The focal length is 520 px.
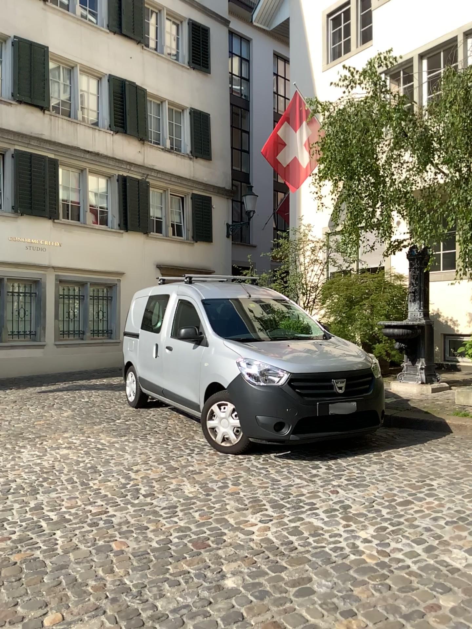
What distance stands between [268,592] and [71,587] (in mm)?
982

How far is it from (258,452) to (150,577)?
2314 mm

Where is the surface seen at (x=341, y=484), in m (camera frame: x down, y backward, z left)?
(1.30, -3.95, -0.79)

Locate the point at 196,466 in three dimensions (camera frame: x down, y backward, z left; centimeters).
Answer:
(132, -448, 35)

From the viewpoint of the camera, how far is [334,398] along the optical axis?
4977 millimetres

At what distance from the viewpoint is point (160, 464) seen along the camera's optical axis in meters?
4.55

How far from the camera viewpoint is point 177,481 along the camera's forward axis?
4.11 m

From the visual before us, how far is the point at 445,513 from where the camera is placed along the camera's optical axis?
11.0 feet

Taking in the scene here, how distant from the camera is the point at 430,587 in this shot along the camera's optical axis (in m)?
2.50

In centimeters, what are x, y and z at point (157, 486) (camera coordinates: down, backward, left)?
(133, -400, 61)

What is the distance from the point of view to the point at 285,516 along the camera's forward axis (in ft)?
11.1

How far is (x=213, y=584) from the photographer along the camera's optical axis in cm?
260

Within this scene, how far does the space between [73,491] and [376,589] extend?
2.31 m

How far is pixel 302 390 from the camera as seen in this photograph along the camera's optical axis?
4891mm

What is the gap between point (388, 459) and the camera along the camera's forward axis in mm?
4523
